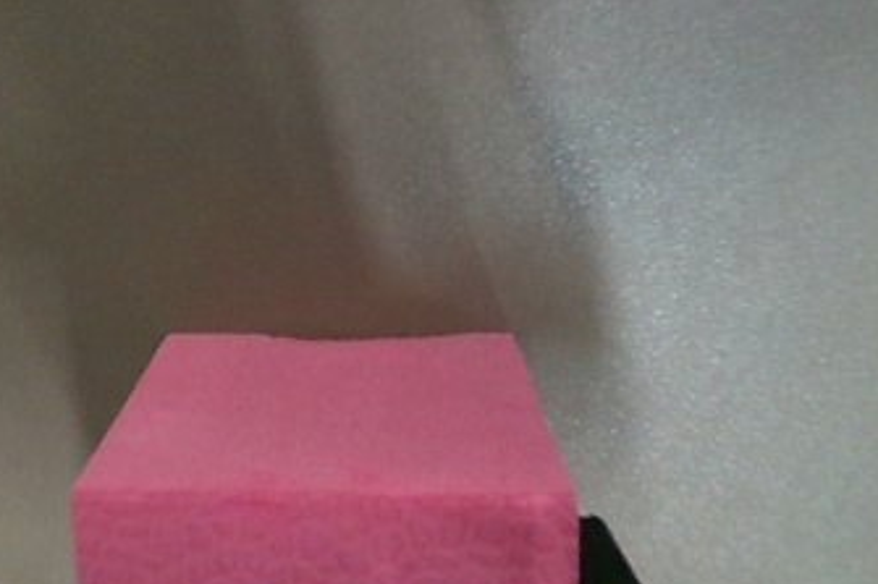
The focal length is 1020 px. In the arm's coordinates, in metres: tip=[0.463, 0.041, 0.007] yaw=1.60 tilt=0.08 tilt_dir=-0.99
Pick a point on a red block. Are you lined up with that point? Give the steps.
Red block: pixel (331, 556)
Where the gripper would land: (257, 533)
Error right in the image ≈ 0.015 m
Error up in the image ≈ 0.020 m, ignoring height (the point only appears below the landing spot because of the viewpoint)
Image right, in the arm's axes = (cos(yaw), sin(yaw)) = (cos(1.60), sin(1.60)) = (-0.029, 1.000)
Image up, in the arm's axes = (-sin(yaw), cos(yaw)) = (-1.000, -0.029)
Move = error right * image right + error up * image up = 0.015 * (-0.029, 1.000) + 0.020 * (-1.000, -0.029) = (-0.020, 0.014) m
Goal = tip + move = (0.463, 0.041) + (-0.020, 0.014) = (0.443, 0.055) m
Distance to move = sqrt((-0.020)^2 + 0.014^2) = 0.024 m
Lined up (within 0.02 m)? 0.024 >= 0.02, so no
